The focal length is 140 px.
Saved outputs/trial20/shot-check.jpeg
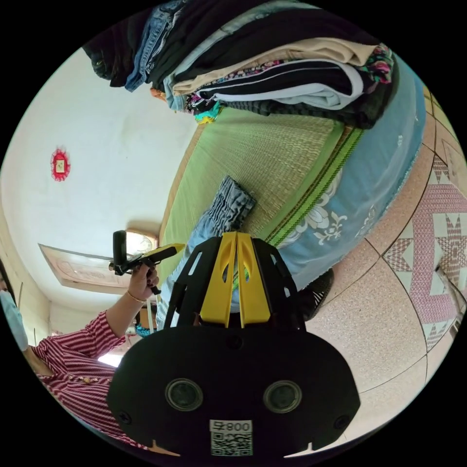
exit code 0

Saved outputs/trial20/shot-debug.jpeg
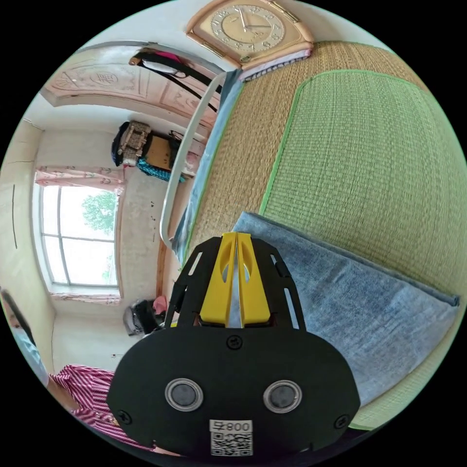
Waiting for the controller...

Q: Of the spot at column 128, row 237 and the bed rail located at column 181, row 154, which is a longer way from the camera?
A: spot at column 128, row 237
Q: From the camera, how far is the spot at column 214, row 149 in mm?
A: 515
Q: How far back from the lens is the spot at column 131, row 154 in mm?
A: 1354
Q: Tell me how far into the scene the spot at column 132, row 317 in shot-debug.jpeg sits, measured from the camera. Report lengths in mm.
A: 2756
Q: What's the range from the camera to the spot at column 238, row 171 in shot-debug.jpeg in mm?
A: 404
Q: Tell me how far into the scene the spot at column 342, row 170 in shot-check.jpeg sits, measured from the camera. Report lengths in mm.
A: 150
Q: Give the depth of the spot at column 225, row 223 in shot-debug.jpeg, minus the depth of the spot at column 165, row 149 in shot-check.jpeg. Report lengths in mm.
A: -545
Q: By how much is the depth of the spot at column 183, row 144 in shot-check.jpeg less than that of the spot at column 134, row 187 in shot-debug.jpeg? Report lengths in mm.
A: 1268
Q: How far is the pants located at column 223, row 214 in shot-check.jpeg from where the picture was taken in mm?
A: 317
